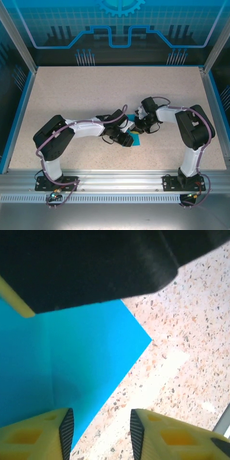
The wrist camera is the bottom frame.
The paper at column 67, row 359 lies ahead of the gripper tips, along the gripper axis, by 1.7 cm.
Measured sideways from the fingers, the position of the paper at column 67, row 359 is 1.9 cm left.
